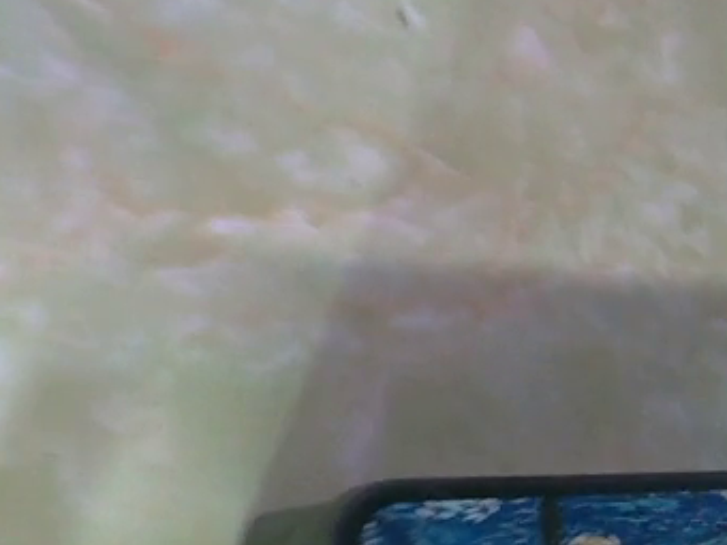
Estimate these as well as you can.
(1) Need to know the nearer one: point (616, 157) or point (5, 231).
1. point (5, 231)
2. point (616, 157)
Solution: 1. point (5, 231)
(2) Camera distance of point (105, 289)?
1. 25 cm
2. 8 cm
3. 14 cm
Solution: 1. 25 cm
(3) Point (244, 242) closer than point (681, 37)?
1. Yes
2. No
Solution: 1. Yes
